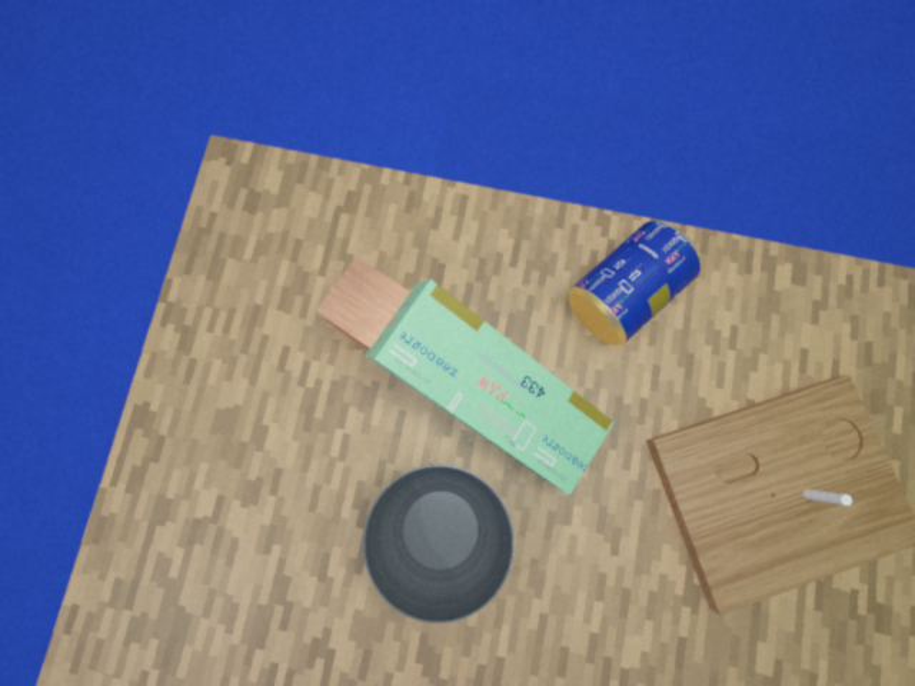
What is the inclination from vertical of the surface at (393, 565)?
32°
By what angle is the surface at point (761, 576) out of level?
0°
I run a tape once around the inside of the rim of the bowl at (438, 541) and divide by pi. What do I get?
12.4cm
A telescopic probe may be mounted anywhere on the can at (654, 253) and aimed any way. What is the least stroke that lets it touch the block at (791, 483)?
9.6cm
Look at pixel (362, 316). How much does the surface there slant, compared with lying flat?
0°
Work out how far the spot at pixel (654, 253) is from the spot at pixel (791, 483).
25.5cm
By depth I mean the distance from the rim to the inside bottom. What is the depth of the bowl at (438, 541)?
6.0cm
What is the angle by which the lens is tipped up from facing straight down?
10°
